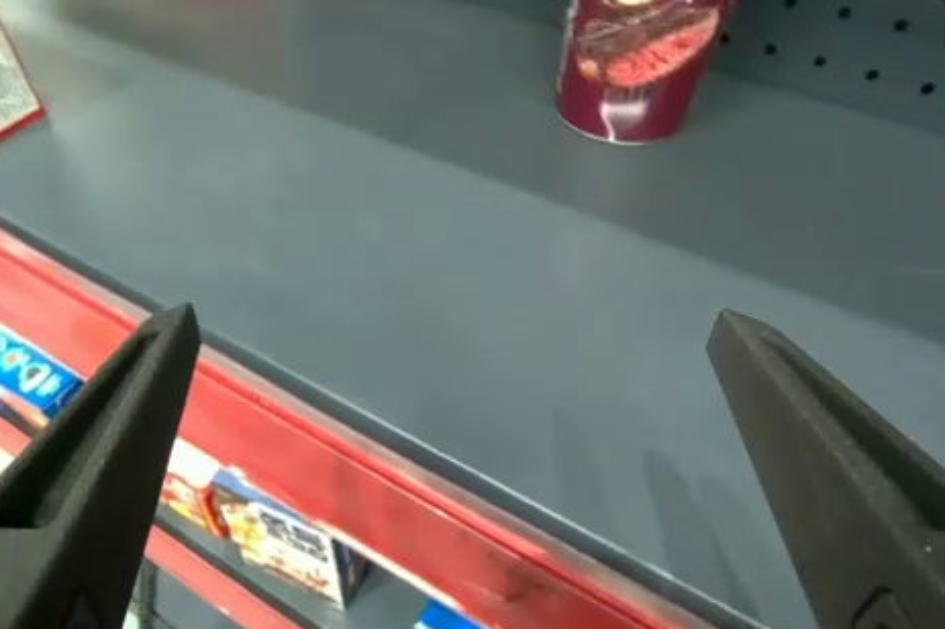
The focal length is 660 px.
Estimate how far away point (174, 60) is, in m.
0.39
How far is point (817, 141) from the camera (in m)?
0.37
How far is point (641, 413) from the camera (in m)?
0.26
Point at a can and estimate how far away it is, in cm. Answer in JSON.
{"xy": [643, 25], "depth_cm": 30.6}
